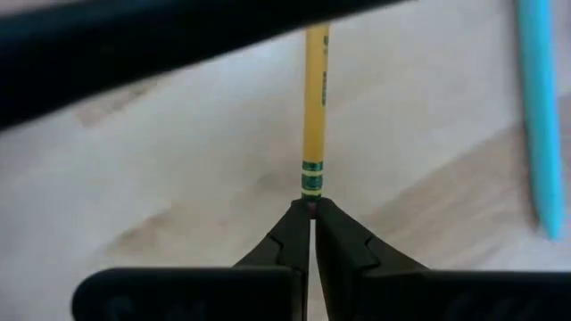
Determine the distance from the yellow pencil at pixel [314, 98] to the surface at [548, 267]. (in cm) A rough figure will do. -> roughly 13 cm
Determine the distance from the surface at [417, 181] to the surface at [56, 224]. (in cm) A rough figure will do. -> roughly 16 cm
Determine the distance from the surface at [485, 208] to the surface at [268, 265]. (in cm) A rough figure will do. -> roughly 11 cm
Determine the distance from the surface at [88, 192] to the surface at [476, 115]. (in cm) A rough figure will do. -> roughly 17 cm
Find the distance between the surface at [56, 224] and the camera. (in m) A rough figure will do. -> About 0.12 m from the camera.
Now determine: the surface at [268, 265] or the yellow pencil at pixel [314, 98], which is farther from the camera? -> Probably the yellow pencil at pixel [314, 98].
